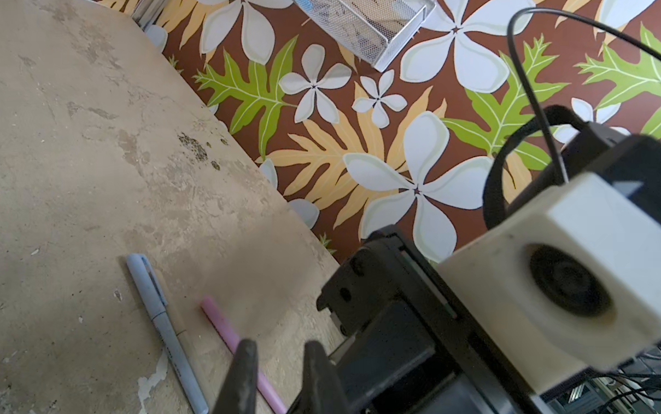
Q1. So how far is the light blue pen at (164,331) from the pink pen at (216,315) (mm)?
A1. Straight line: 64 mm.

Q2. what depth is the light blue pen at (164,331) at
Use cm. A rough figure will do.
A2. Roughly 31 cm.

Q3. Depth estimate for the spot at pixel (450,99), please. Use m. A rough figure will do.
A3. Maybe 0.68 m.

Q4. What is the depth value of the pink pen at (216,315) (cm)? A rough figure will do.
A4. It's roughly 37 cm from the lens.

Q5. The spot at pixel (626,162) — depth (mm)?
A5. 102 mm or so.

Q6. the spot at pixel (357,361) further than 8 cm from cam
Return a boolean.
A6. true

